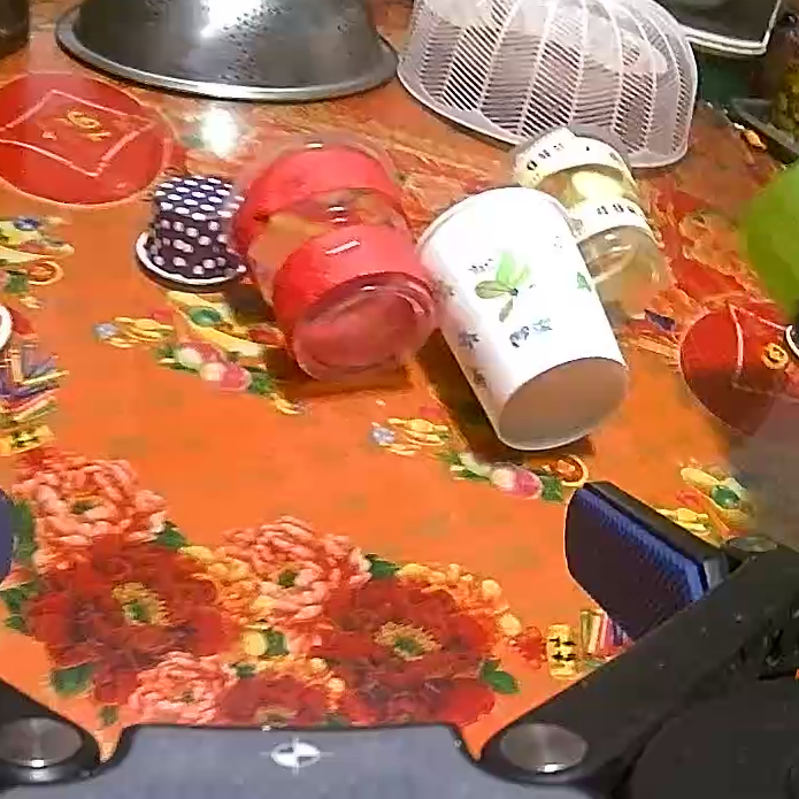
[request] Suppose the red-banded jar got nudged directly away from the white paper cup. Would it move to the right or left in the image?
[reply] left
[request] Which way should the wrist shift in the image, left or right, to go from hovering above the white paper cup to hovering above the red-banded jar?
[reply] left
